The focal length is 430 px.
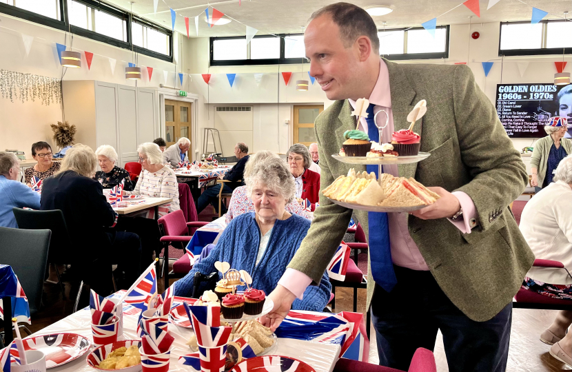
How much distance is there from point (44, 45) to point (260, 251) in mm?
6981

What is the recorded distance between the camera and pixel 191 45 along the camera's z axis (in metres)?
12.1

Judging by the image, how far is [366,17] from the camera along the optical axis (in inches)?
41.4

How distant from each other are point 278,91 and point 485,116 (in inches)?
425

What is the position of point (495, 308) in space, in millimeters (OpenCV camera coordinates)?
(568, 334, 1181)

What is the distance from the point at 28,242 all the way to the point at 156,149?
263cm

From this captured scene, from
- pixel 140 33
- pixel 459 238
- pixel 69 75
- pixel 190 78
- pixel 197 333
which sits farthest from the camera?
pixel 190 78

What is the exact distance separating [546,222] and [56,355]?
8.99 ft

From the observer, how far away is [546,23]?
32.8ft

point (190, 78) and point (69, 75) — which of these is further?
point (190, 78)

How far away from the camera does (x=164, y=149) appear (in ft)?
30.1

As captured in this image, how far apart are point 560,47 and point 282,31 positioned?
6501 mm

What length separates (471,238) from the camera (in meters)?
1.14

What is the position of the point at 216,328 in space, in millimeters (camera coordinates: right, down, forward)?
(-137, 284, 862)

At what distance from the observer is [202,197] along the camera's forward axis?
735 cm

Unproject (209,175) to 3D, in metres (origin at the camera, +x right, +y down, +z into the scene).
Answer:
(-1.42, -0.20, 8.13)

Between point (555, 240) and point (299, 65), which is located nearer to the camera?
point (555, 240)

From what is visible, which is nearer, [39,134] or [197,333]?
[197,333]

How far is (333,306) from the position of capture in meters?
3.44

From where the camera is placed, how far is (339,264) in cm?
281

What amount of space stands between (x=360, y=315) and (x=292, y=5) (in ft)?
27.1

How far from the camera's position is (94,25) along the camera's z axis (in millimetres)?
8656

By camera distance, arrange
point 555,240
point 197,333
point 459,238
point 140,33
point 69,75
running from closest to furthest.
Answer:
point 197,333 < point 459,238 < point 555,240 < point 69,75 < point 140,33
